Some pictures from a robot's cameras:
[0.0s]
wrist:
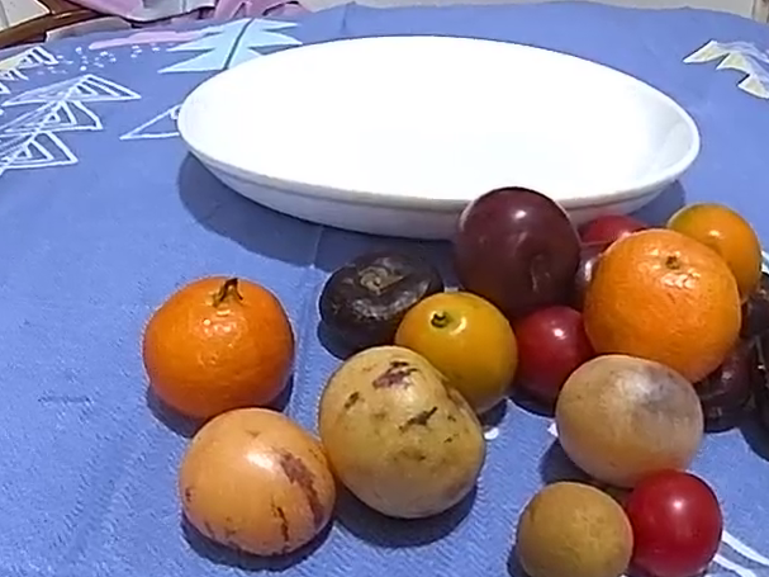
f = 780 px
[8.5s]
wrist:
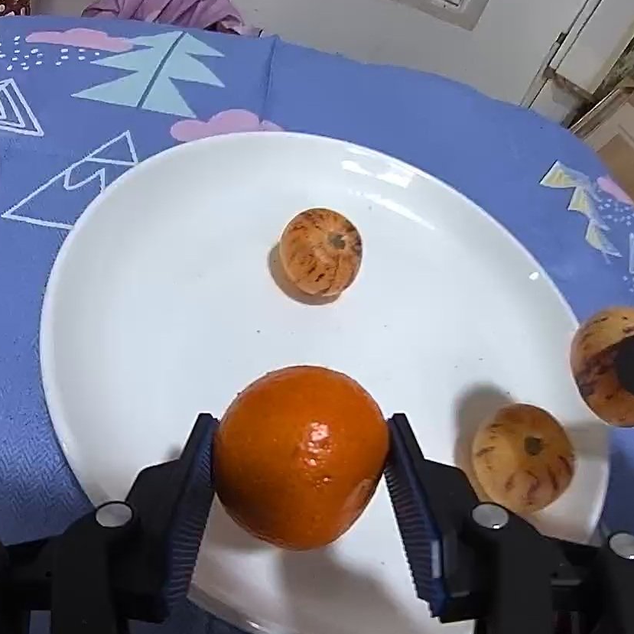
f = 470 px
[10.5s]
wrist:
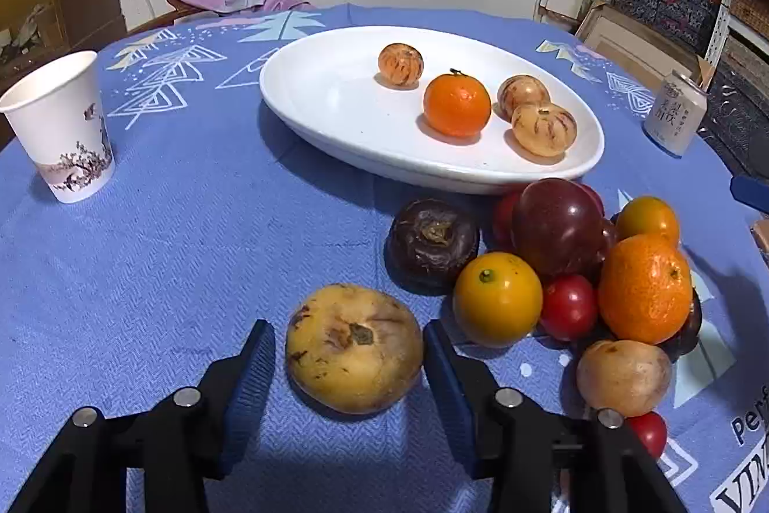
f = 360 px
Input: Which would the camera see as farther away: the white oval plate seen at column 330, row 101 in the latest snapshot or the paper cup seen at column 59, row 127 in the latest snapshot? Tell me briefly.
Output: Looks like the white oval plate.
